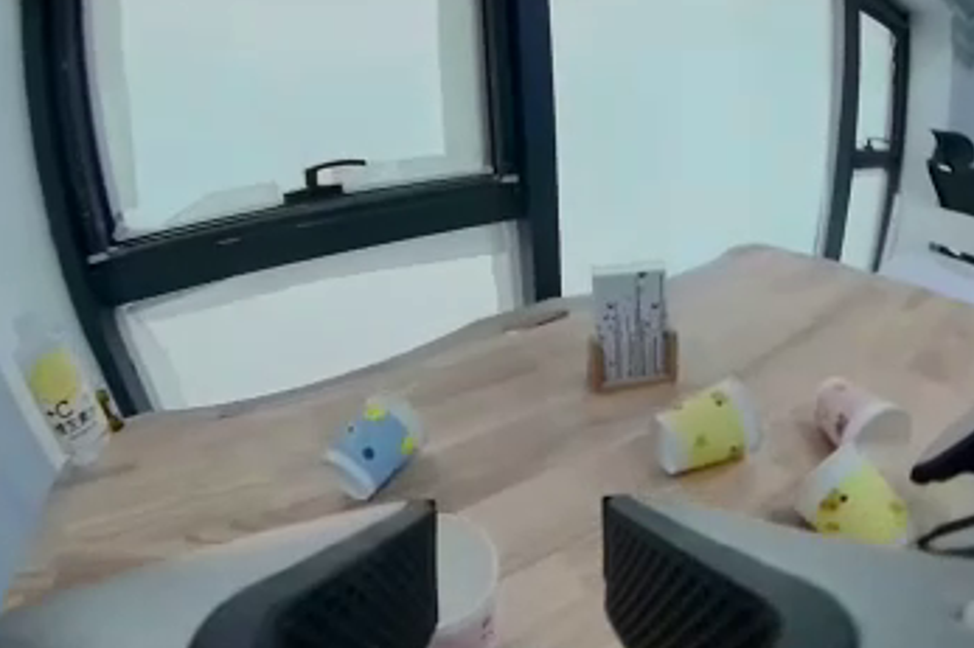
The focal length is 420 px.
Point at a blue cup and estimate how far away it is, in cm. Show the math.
Pixel: (380, 436)
Edge pixels: (340, 478), (412, 407)
Size in the image = sqrt((412 - 340)^2 + (478 - 407)^2) = 101 px
True size: about 8.7 cm
Depth = focal length * true size / size in the image = 420 * 8.7 / 101 = 36.2 cm
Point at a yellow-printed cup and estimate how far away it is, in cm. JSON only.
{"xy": [711, 427], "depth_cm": 33.0}
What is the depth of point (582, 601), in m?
0.251
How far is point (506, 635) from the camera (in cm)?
23.2
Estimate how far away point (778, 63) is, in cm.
129.2
